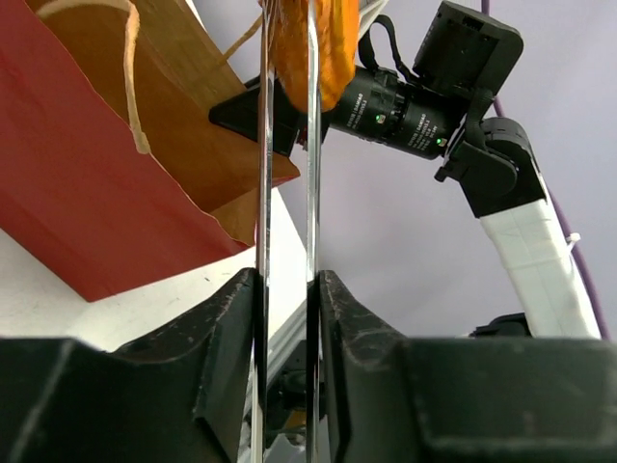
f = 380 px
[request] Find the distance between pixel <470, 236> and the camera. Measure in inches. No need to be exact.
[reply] 28 in
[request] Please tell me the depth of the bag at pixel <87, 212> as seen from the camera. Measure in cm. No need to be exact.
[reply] 31 cm
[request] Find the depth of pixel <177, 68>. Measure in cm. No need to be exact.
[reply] 32 cm
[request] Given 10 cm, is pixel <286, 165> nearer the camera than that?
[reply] Nope
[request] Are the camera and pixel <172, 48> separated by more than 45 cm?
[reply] Nope
